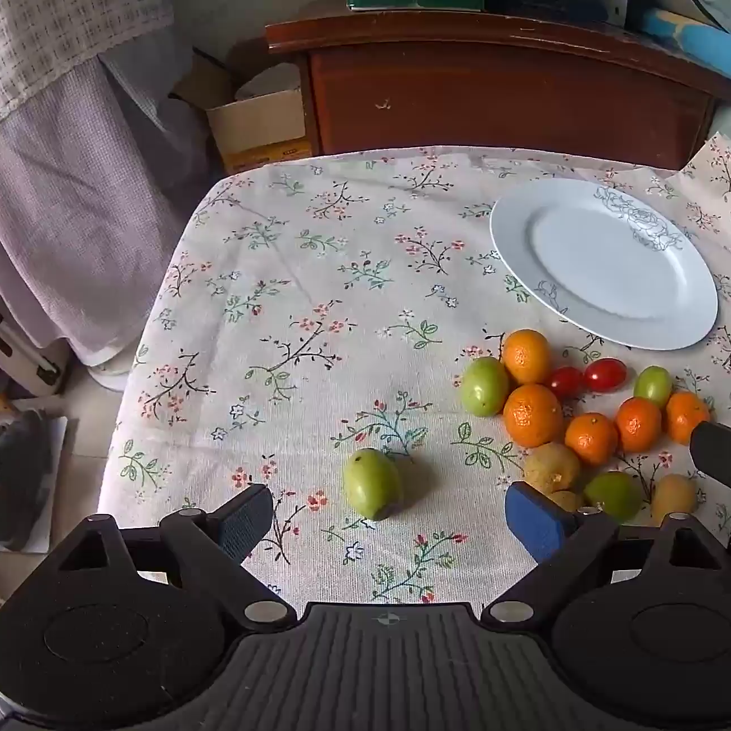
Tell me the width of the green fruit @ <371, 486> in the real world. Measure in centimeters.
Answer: 2.7
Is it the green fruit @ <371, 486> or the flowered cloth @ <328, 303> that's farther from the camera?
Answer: flowered cloth
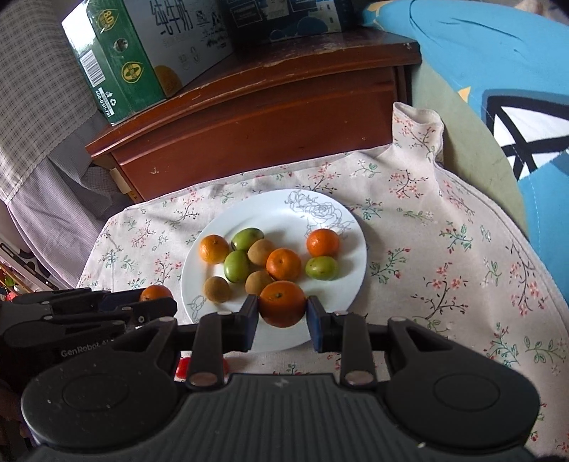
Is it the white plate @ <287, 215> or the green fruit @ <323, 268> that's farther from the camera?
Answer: white plate
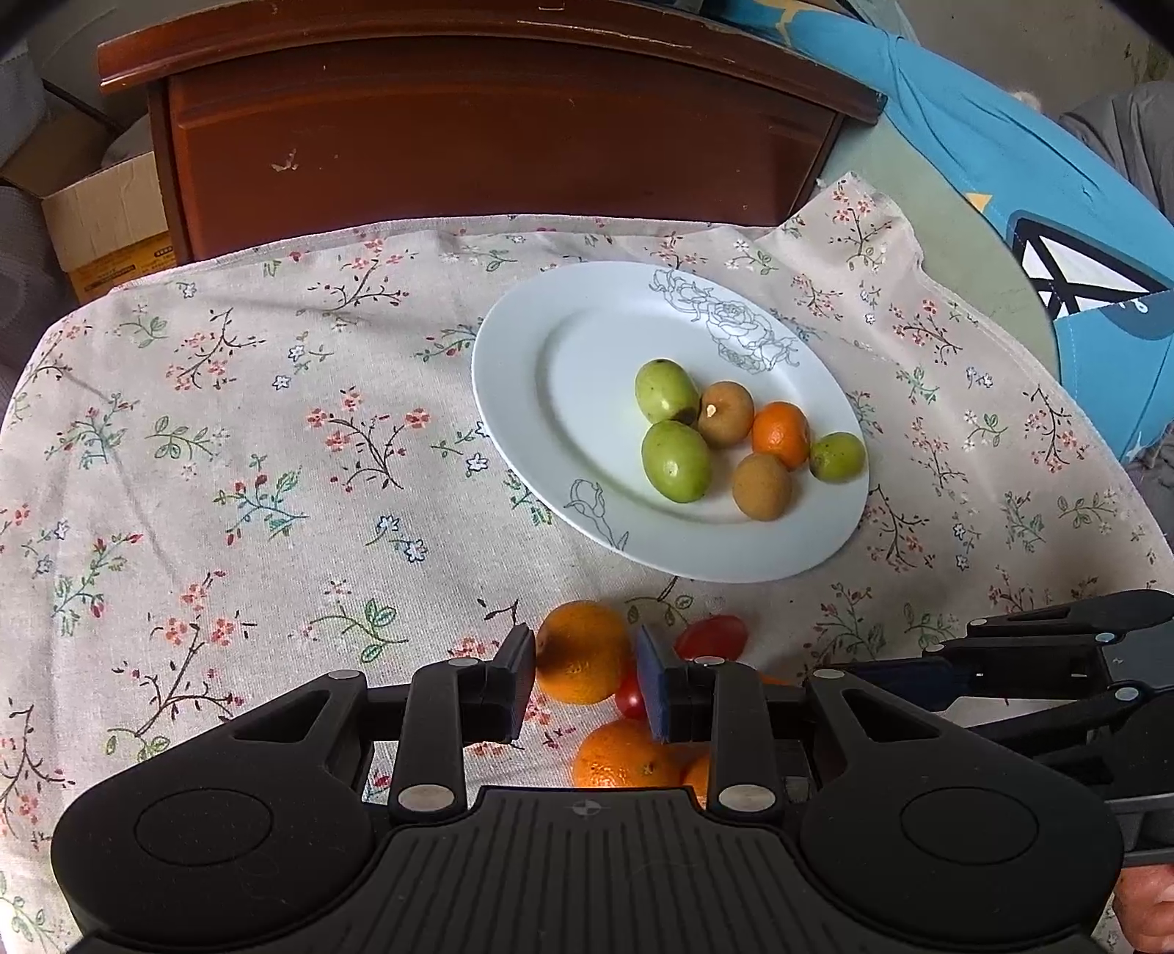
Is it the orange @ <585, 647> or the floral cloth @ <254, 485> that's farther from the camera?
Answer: floral cloth
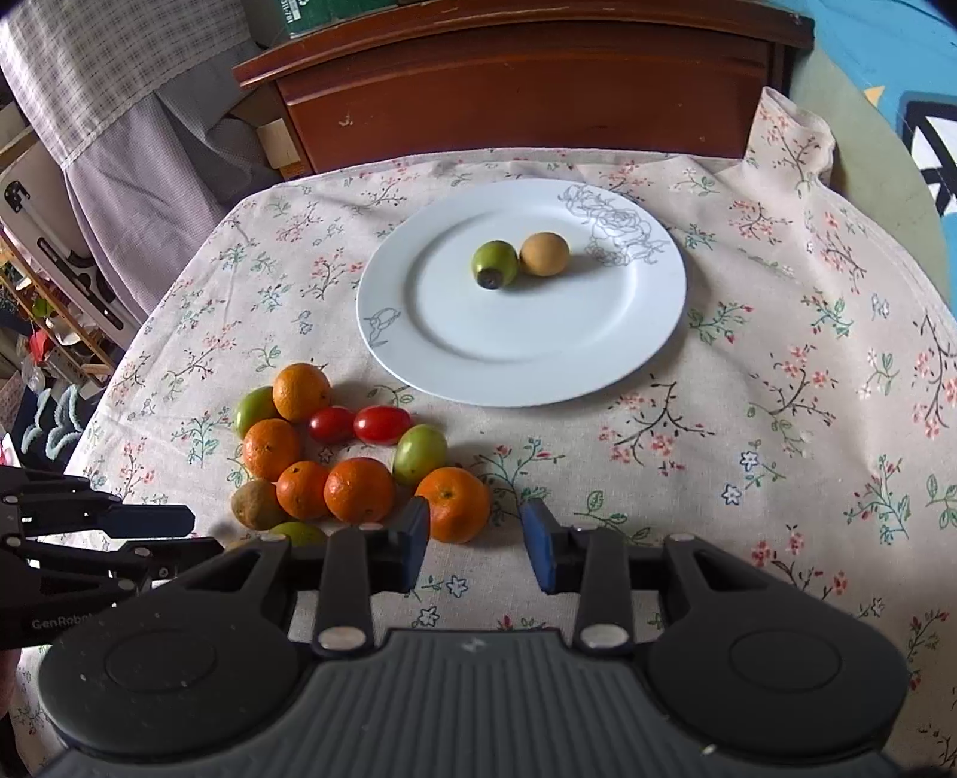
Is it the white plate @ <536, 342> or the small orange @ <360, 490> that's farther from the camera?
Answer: white plate
